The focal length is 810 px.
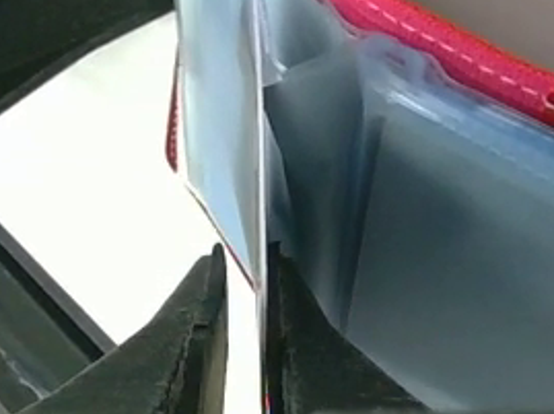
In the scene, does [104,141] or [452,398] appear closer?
[452,398]

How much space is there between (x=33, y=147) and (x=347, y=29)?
202 millimetres

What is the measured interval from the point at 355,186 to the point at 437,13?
0.128ft

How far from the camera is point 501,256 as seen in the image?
11.0 cm

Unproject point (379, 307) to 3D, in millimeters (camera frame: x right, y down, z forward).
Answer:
(17, 16, 134)

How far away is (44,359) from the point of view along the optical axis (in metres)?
0.386

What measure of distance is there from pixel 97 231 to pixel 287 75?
0.177 metres

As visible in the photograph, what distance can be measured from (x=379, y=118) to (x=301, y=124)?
1.3 cm

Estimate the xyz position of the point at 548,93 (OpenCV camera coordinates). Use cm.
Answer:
(3.5, -1.4, 10.2)

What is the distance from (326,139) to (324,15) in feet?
0.059

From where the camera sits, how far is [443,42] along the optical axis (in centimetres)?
10.8

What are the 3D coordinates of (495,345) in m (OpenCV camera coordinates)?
(0.032, 0.020, 0.121)

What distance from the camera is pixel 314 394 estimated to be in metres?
0.085

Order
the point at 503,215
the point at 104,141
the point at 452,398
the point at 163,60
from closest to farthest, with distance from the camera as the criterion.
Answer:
the point at 503,215, the point at 452,398, the point at 163,60, the point at 104,141

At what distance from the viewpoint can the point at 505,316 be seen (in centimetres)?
11.6

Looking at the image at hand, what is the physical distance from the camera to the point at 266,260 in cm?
13.4

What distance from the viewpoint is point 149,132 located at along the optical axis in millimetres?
228

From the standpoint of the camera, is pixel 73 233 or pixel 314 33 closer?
pixel 314 33

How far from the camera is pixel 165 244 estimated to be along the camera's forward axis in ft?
0.811

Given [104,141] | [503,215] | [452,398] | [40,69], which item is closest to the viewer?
[503,215]

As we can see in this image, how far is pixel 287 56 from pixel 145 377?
5.7 cm

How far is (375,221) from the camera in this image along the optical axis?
0.122 meters
